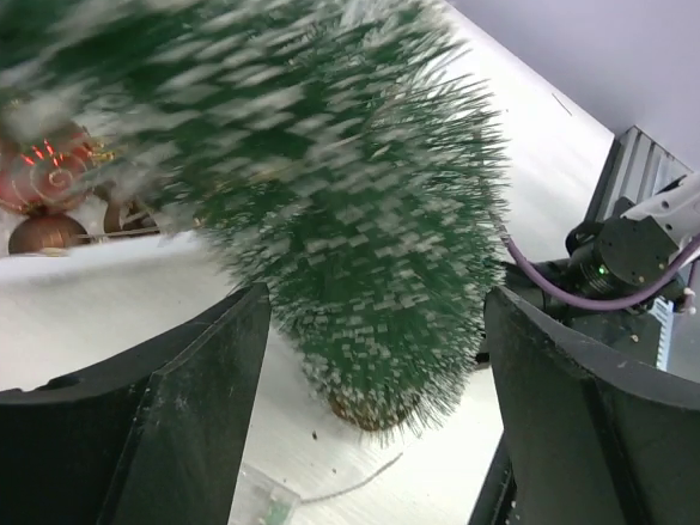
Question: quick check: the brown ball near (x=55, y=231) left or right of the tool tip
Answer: left

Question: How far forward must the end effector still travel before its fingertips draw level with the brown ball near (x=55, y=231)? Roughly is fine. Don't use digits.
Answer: five inches

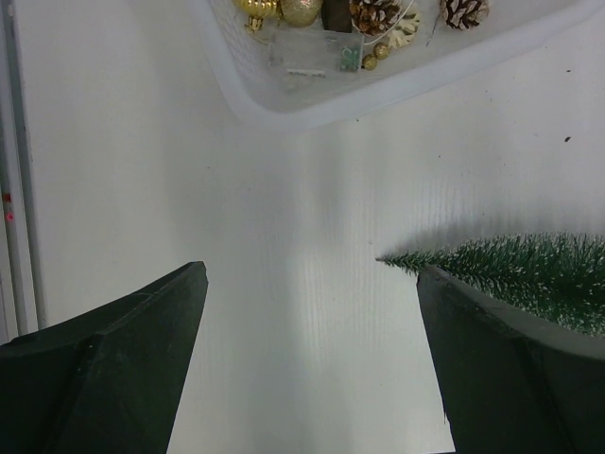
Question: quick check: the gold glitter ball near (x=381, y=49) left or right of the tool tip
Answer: right

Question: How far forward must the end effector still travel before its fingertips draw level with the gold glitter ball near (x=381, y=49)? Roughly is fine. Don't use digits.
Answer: nine inches

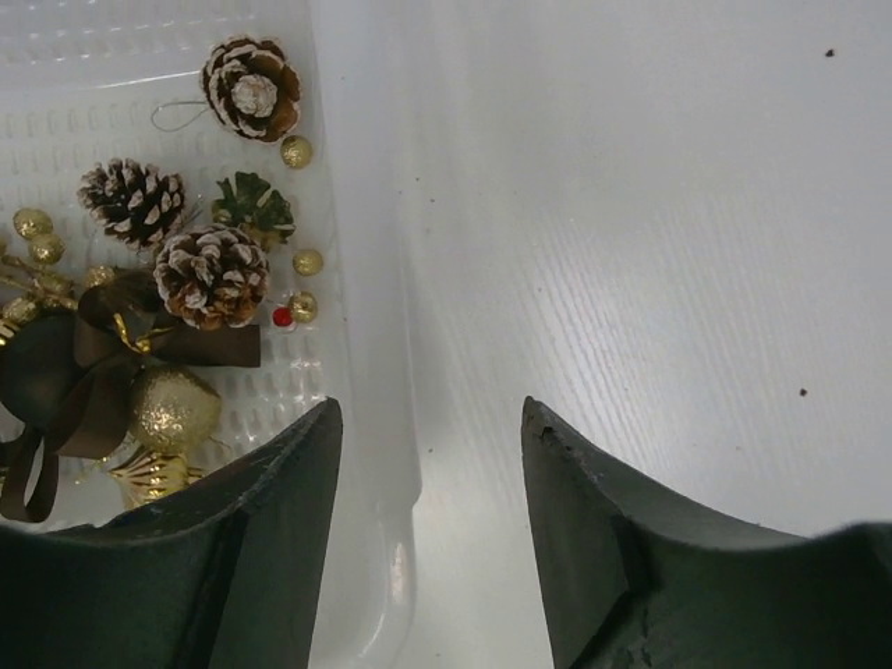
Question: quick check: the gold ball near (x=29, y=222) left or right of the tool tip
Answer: left

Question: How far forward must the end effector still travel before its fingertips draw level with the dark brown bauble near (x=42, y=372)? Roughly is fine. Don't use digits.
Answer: two inches

